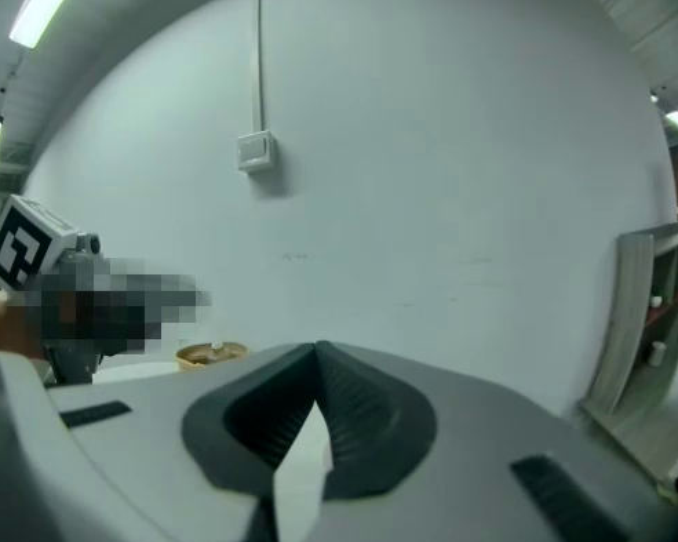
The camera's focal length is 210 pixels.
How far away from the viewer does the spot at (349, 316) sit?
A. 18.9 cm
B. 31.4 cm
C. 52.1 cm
C

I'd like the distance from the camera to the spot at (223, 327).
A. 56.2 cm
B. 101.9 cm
A

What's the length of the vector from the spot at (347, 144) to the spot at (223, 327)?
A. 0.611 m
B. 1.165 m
A

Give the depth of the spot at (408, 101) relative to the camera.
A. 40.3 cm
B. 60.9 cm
A

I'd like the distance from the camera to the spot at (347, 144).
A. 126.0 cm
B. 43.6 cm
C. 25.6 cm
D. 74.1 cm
B

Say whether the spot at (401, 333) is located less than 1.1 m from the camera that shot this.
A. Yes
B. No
A

